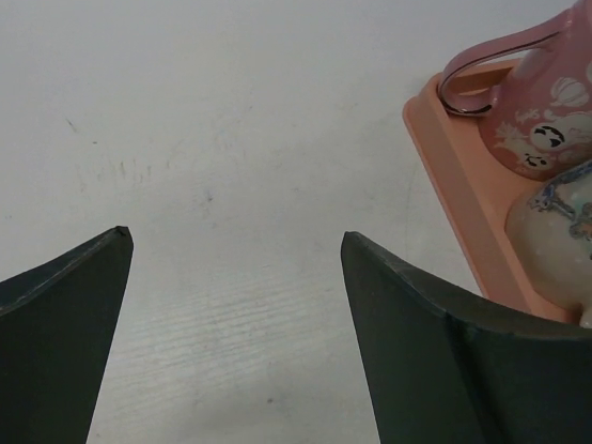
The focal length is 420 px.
Say the gripper slides left. Does it end up farther from the pink tray at pixel (477, 189)? Answer in JSON.
=> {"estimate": true}
In the camera's frame, what displacement brings the handle at pixel (477, 104) to where the mug at pixel (535, 123) is? Give left/right, up/down and forward/back. I need it in cm. Use signs: + is left and up and forward. Answer in JSON.
=> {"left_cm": -1.5, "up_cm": -2.2, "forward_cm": -4.4}
